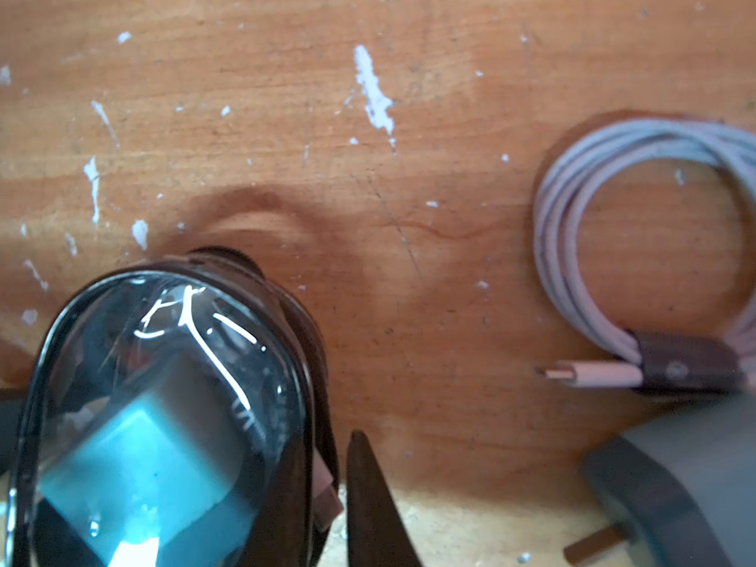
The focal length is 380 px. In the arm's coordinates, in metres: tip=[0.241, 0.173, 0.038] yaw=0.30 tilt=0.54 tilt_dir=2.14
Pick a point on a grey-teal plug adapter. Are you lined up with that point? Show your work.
Grey-teal plug adapter: pixel (743, 485)
Spot straight below the gripper: (331, 453)
Gap right in the picture ≈ 0.089 m
Gap up in the picture ≈ 0.001 m
Picture right, in the arm's axes = (cos(yaw), sin(yaw)) = (cos(0.30), sin(0.30)) = (0.955, 0.296)
Picture up, in the arm's axes = (-sin(yaw), cos(yaw)) = (-0.296, 0.955)
Move = gap right × picture right + gap up × picture up = 0.089 × (0.955, 0.296) + 0.001 × (-0.296, 0.955) = (0.085, 0.027) m
Target = tip + move = (0.241, 0.173) + (0.085, 0.027) = (0.326, 0.200) m
Distance to move = √(0.085² + 0.027²) = 0.089 m
Lined up (within 0.02 m)? 0.089 ≥ 0.02, so no
